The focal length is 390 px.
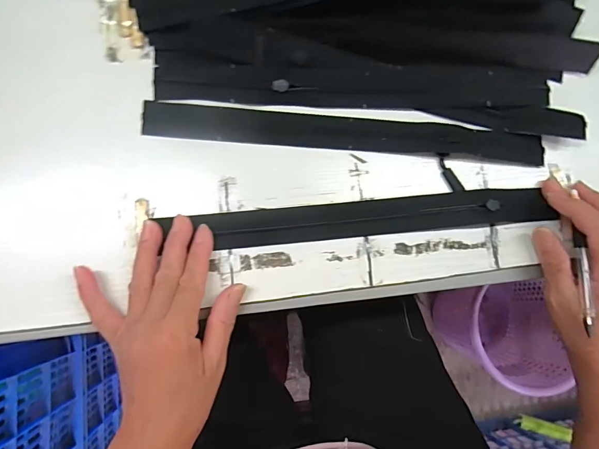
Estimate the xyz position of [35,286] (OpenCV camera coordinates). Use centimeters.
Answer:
(-23.7, 5.6, 34.1)

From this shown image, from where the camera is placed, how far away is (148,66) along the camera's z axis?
1.082ft

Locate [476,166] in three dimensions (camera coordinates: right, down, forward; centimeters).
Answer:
(15.7, -5.2, 35.0)

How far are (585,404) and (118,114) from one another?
47.2 centimetres

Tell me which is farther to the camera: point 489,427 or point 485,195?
point 489,427

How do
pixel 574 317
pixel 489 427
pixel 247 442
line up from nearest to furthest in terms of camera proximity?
pixel 574 317 → pixel 247 442 → pixel 489 427

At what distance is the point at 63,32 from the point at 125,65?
0.06 metres

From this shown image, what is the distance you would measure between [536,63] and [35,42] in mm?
441

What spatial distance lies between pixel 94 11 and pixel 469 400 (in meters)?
1.16

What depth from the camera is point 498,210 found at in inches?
13.49

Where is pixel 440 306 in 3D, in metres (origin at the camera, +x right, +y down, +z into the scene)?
(0.390, 0.228, 1.084)

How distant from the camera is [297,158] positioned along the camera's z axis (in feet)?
1.10

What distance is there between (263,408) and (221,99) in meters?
0.35

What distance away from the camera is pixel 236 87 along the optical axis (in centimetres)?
33.0

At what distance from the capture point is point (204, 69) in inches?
13.01

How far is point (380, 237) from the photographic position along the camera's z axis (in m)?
0.33

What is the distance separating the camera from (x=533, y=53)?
14.07 inches

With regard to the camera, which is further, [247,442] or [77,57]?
[247,442]

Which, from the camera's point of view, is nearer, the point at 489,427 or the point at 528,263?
the point at 528,263

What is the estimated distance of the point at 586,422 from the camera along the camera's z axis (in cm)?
34.2

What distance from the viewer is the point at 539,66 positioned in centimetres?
36.2

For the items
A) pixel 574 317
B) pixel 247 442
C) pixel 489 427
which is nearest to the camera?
pixel 574 317

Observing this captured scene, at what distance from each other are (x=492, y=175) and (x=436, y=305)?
0.81 metres
